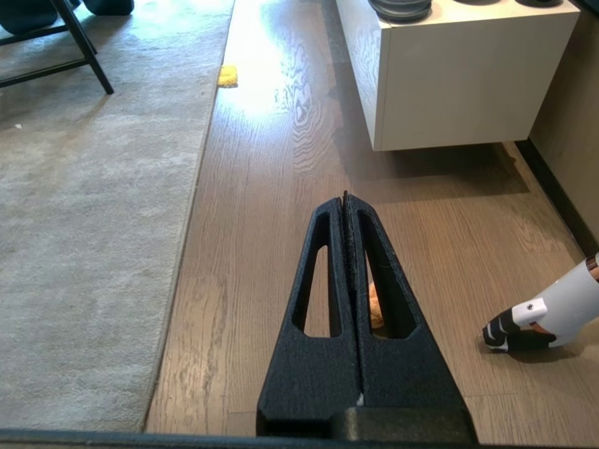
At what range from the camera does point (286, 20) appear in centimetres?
179.2

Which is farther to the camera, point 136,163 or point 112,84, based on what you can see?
point 112,84

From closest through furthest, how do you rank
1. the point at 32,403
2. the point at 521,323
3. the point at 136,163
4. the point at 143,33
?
1. the point at 521,323
2. the point at 32,403
3. the point at 136,163
4. the point at 143,33

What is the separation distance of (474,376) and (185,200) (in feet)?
2.553

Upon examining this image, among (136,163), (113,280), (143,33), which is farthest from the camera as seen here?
(143,33)

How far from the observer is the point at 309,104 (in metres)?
1.326

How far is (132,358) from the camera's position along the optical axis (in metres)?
0.769

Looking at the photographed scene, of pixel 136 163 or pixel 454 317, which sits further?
pixel 136 163

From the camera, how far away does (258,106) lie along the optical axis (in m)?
1.332

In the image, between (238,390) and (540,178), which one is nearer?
(238,390)

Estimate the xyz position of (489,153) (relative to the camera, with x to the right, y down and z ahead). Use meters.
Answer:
(0.536, -0.203, 1.119)

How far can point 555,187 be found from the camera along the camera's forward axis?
95.8cm

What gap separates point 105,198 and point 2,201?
29.0 centimetres

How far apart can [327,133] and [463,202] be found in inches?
17.73

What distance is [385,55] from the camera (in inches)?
31.13

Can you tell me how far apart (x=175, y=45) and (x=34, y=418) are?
1455 mm

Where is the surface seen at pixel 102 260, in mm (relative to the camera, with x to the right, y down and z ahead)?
(-461, 84, 933)

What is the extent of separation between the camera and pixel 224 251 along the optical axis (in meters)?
0.935

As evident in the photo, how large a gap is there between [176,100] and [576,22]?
1159 mm

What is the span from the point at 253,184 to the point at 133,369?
53.5cm

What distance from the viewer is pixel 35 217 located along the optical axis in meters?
1.043

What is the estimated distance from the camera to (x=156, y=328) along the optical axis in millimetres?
809

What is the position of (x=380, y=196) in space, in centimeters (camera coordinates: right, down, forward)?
(20.3, -7.2, 102.5)
